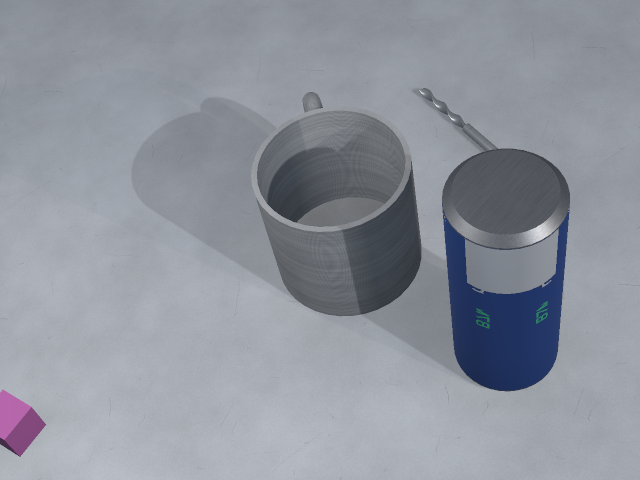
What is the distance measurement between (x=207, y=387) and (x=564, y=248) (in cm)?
21.0

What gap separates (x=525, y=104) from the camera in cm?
63.2

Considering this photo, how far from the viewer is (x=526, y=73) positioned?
646 mm

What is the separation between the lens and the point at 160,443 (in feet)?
1.75

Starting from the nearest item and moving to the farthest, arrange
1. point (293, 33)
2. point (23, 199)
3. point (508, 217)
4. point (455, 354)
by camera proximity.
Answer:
point (508, 217) < point (455, 354) < point (23, 199) < point (293, 33)

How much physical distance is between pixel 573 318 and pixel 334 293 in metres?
0.13

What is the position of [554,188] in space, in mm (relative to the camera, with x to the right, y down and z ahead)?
(97, -21, 425)

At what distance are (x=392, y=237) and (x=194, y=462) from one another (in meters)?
0.15

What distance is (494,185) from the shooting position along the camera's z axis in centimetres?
43.1

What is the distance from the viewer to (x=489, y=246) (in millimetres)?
418

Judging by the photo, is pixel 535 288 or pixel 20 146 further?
pixel 20 146

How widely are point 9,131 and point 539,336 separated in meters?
0.39

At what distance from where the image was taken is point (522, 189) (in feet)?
1.40

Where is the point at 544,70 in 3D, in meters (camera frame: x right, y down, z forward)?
(0.141, -0.106, 0.646)

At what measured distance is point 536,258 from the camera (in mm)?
426

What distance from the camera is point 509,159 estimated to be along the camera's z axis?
0.44m

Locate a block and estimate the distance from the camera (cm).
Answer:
(17, 423), 52.8 cm

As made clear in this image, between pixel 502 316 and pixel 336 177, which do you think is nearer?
pixel 502 316
